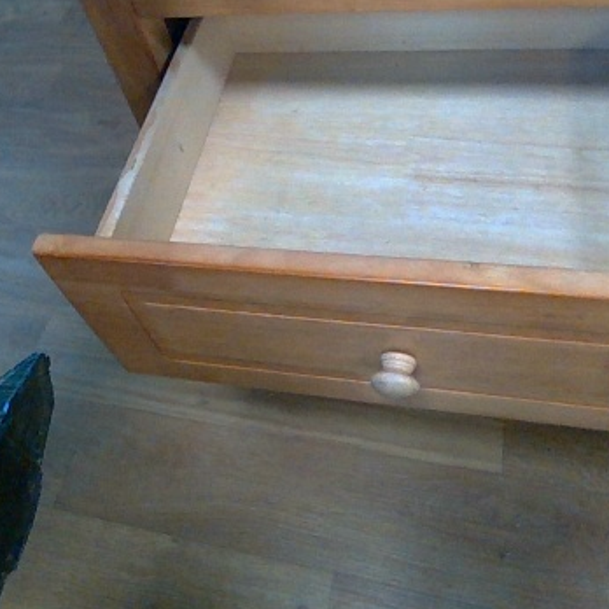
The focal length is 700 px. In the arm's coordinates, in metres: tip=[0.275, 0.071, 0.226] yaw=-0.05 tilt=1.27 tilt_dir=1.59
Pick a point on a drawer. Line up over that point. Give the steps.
Drawer: pixel (408, 294)
Where the gripper would land: below the image
Offset right in the image: about 0.019 m
Offset up in the image: about 0.133 m
Image right, in the arm's axes = (cos(yaw), sin(yaw)) = (cos(-0.05), sin(-0.05)) = (0.999, -0.050)
Image up, in the arm's axes = (-sin(yaw), cos(yaw)) = (0.050, 0.999)
Move = offset right * image right + offset up * image up = 0.019 * (0.999, -0.050) + 0.133 * (0.050, 0.999) = (0.026, 0.132) m
Target = tip + move = (0.275, 0.071) + (0.026, 0.132) = (0.301, 0.203) m
Distance to move = sqrt(0.026^2 + 0.132^2) = 0.135 m
Lined up before the move (within 0.02 m)? 0.135 >= 0.02, so no
